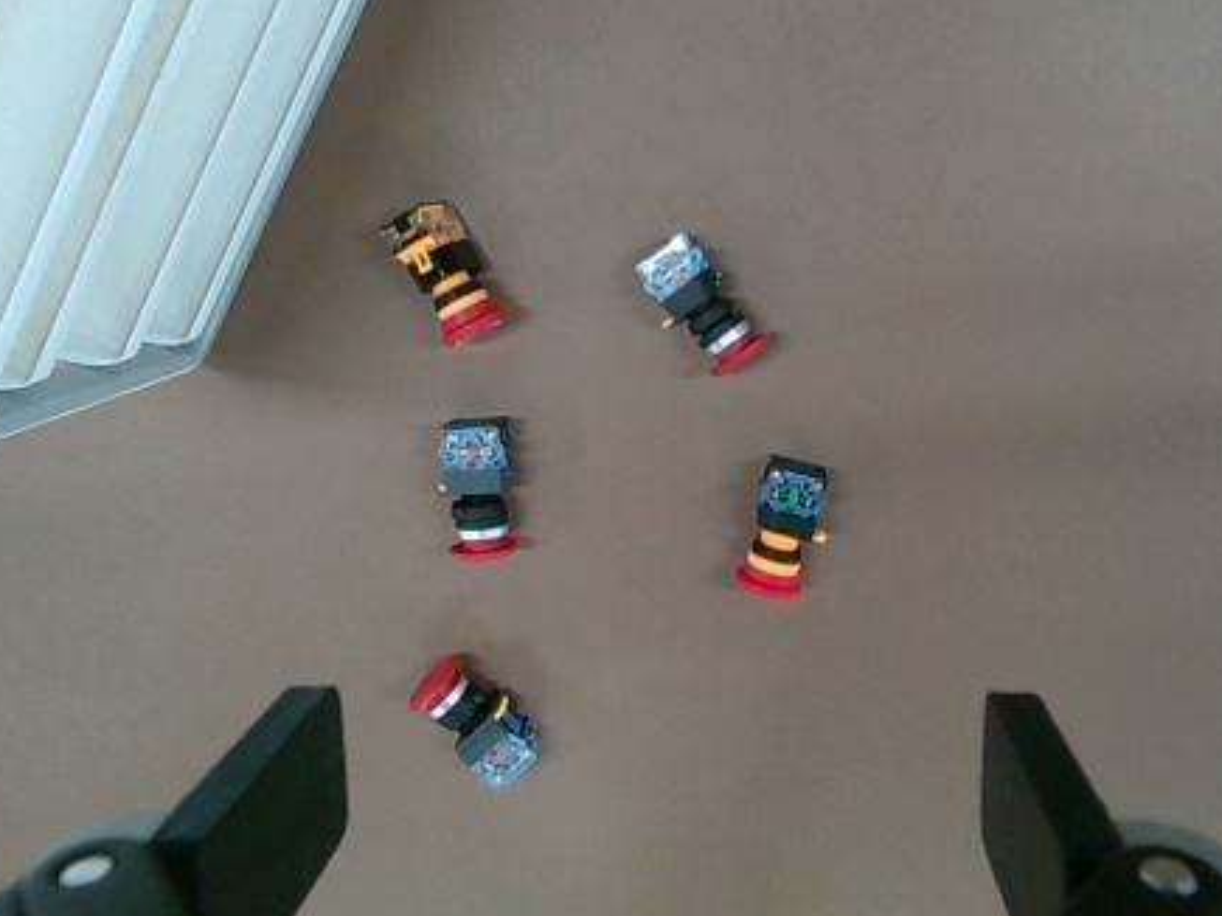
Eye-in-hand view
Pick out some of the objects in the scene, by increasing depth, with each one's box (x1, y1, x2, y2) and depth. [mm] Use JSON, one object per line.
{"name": "small toy figure", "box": [379, 199, 506, 346], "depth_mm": 598}
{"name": "small toy figure", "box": [635, 233, 770, 377], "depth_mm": 604}
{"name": "small toy figure", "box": [736, 455, 829, 598], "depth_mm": 607}
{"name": "small toy figure", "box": [438, 416, 517, 562], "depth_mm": 616}
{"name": "small toy figure", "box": [410, 655, 539, 790], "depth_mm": 644}

